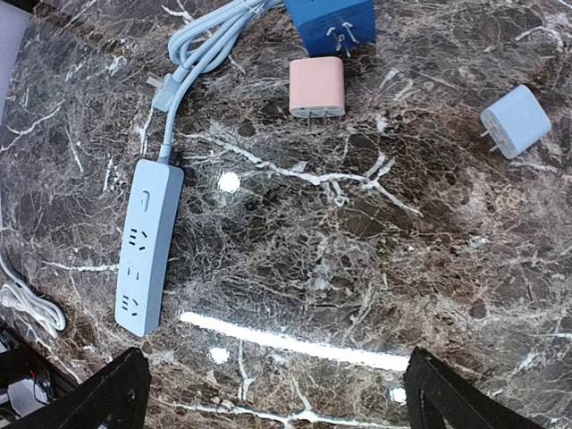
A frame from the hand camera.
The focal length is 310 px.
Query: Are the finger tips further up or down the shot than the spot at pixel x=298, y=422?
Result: Up.
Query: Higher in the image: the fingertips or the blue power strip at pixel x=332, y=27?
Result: The blue power strip at pixel x=332, y=27.
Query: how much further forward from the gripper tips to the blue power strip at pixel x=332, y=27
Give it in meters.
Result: About 0.173 m.
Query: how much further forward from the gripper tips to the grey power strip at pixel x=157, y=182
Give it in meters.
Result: About 0.183 m.
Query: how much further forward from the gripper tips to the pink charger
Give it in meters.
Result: About 0.176 m.
